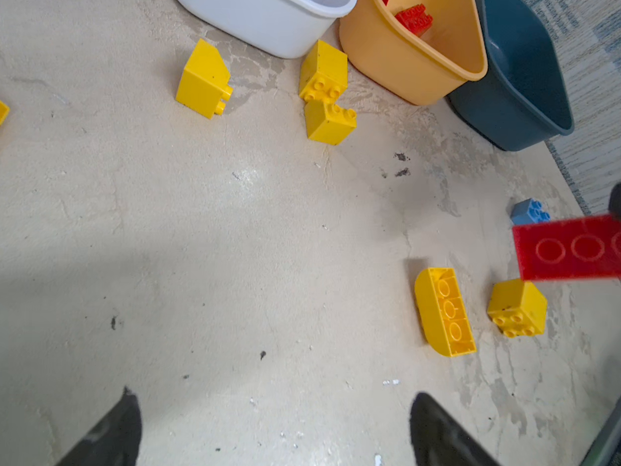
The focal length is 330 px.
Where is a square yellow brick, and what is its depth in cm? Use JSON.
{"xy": [517, 308], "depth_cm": 29.7}
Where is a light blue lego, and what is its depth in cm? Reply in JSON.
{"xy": [527, 213], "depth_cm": 38.7}
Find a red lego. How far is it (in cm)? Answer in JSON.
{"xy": [596, 246], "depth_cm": 18.0}
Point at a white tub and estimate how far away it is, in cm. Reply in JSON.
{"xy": [279, 17], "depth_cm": 26.0}
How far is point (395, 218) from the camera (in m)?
0.308
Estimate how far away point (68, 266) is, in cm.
17.9
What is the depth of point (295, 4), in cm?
24.9
